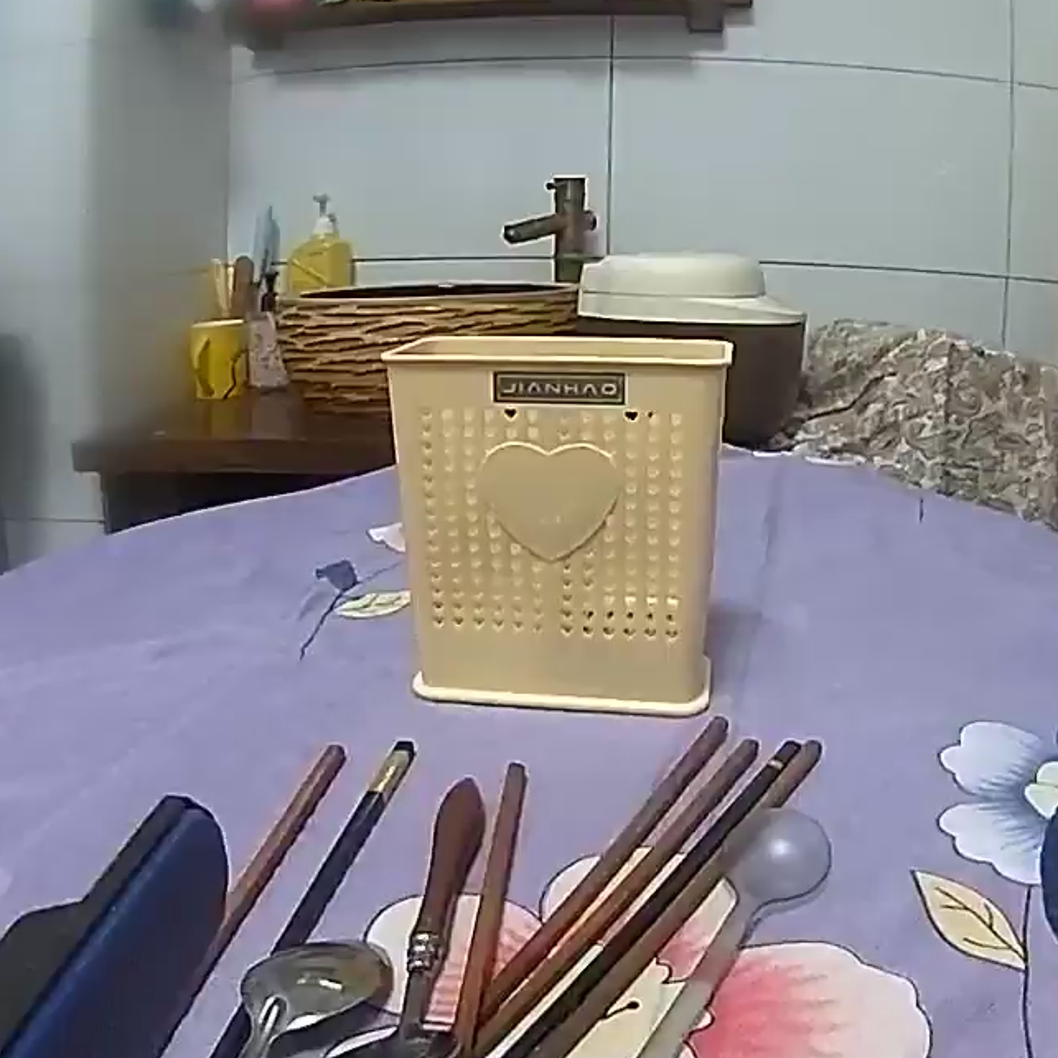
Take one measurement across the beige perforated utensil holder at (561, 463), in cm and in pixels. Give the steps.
Physical span ≈ 12.9 cm
Edge pixels: (404, 518), (712, 527)
Apparent span = √((712 − 404)² + (527 − 518)²) = 308 px
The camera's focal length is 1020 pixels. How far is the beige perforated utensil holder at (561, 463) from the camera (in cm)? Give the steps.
Distance = focal length × physical span / apparent span = 1020 × 12.9 / 308 = 42.7 cm
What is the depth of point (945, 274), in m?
1.42
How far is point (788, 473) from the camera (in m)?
0.80
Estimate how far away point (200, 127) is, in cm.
130.6
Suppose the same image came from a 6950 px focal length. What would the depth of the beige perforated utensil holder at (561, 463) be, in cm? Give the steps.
Distance = focal length × physical span / apparent span = 6950 × 12.9 / 308 = 291.1 cm
